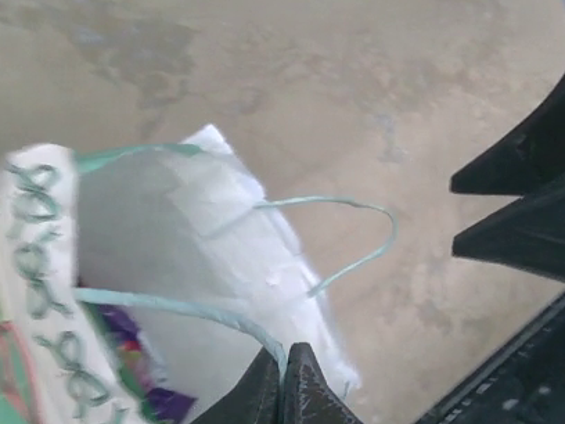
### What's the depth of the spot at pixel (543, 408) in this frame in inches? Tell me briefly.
Maybe 23 in.

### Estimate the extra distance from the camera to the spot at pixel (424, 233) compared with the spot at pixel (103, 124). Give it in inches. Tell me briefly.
About 4 in.

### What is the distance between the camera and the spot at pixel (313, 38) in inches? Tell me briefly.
Approximately 22 in.

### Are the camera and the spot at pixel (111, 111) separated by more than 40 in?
Nope.

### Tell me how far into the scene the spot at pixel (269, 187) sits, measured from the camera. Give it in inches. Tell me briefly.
Roughly 20 in from the viewpoint.

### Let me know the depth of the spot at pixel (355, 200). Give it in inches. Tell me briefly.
Approximately 21 in.

